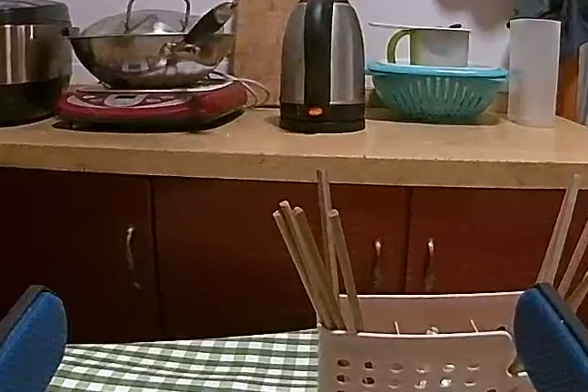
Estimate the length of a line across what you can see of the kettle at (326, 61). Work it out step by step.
Actual size ≈ 13.7 cm
Edge pixels: (282, 61), (363, 61)
Size in the image = 363 - 282 = 81 px
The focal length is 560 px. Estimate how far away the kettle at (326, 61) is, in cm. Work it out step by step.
Depth = focal length * actual size / size in the image = 560 * 13.7 / 81 = 94.7 cm
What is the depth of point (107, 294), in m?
0.837
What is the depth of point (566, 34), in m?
1.135
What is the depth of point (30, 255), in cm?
84.3
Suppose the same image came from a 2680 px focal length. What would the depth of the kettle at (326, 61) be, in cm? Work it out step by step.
Depth = focal length * actual size / size in the image = 2680 * 13.7 / 81 = 453.3 cm
